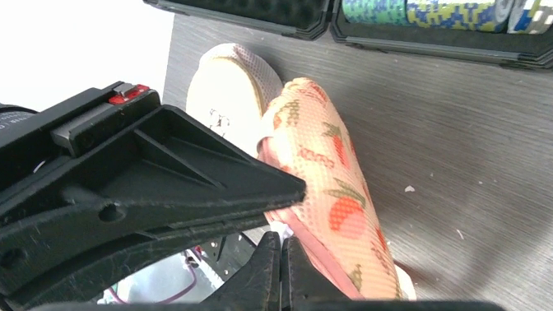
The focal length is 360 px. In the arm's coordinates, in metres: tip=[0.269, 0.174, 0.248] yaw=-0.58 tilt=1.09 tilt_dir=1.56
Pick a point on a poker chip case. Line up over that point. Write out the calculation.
Poker chip case: pixel (299, 17)
Spot straight below the gripper: (475, 212)
Offset right in the picture ≈ -0.153 m
Offset up in the picture ≈ 0.201 m
Picture right, in the arm's axes = (cos(yaw), sin(yaw)) = (cos(-0.58), sin(-0.58)) = (0.836, -0.548)
Picture up, in the arm's axes = (-sin(yaw), cos(yaw)) = (0.548, 0.836)
Move = offset right · picture right + offset up · picture up = -0.153 · (0.836, -0.548) + 0.201 · (0.548, 0.836) = (-0.018, 0.252) m
Goal = tip + move = (0.269, 0.174) + (-0.018, 0.252) = (0.251, 0.426) m
Length of the move = √((-0.018)² + 0.252²) = 0.253 m
Lined up to begin with (within 0.02 m)? 0.253 ≥ 0.02, so no
